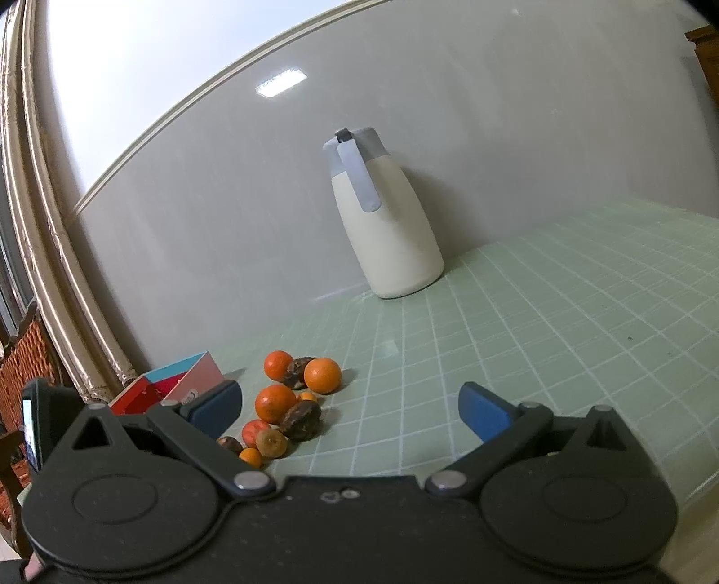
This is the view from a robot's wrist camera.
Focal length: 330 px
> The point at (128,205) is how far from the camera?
The distance from the camera to the point at (128,205) is 0.698 m.
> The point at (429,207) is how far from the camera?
The distance from the camera to the point at (429,207) is 0.586 m.
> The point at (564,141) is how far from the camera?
The distance from the camera to the point at (564,141) is 0.487 m.
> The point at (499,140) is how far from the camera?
The distance from the camera to the point at (499,140) is 0.516 m.
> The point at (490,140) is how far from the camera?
The distance from the camera to the point at (490,140) is 0.520 m.
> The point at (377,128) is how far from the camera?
The distance from the camera to the point at (377,128) is 0.550 m.
